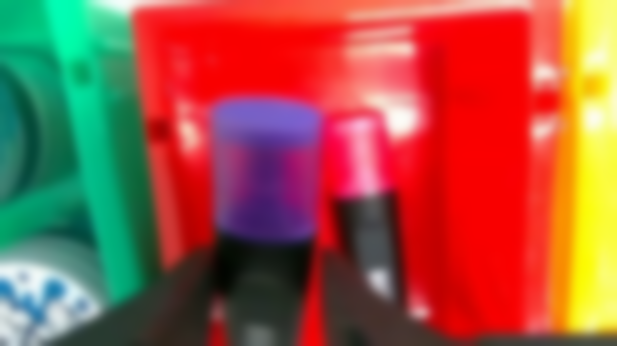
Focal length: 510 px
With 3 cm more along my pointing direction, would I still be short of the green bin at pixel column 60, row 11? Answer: Yes.
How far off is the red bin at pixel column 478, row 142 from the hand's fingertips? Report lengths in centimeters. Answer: Approx. 9.0 cm.
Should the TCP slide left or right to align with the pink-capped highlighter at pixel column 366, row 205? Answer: Right.
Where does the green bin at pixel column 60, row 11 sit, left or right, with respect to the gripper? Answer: Left.
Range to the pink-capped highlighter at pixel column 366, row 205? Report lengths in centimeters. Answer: Approx. 21.0 cm.
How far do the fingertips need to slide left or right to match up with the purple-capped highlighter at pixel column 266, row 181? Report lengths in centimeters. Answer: 0.2 cm right.
